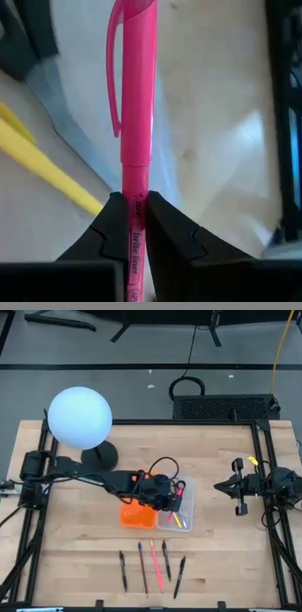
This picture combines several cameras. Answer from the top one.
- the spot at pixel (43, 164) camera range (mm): 133
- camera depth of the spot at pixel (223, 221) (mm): 319
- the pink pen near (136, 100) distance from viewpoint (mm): 86
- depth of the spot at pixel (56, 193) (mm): 151
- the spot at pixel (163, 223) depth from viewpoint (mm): 77
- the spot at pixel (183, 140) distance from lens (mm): 242
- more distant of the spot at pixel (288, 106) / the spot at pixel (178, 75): spot at pixel (288, 106)
